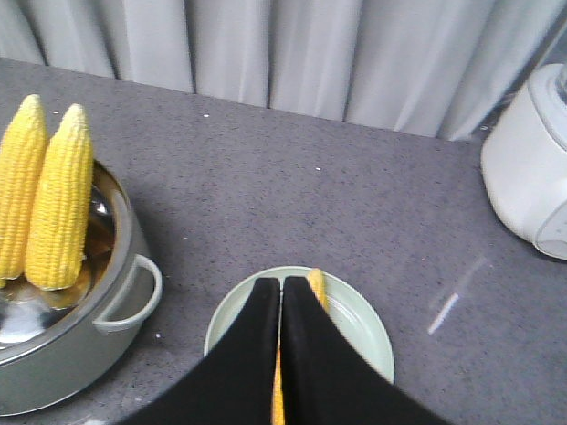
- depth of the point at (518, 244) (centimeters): 63.7
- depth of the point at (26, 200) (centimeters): 43.3
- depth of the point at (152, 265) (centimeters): 41.3
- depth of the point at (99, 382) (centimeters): 47.1
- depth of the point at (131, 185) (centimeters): 62.5
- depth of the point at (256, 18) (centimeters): 62.0
